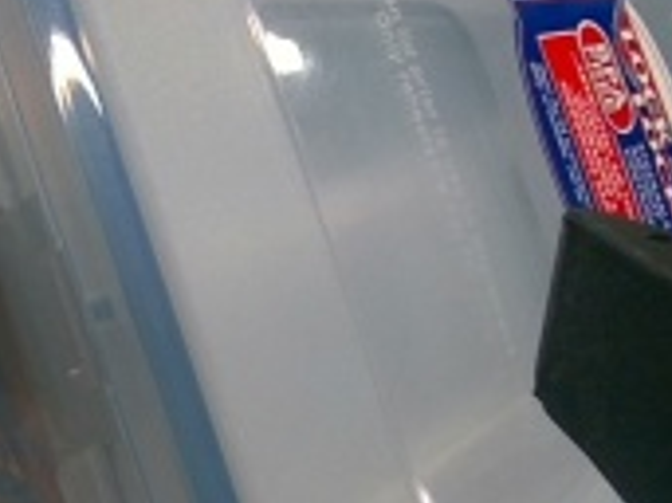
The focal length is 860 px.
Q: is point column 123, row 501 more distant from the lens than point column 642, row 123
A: nope
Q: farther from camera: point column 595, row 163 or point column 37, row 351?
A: point column 595, row 163
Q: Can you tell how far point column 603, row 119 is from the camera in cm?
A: about 17.0 centimeters
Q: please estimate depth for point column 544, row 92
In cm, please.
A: about 15.8 centimeters
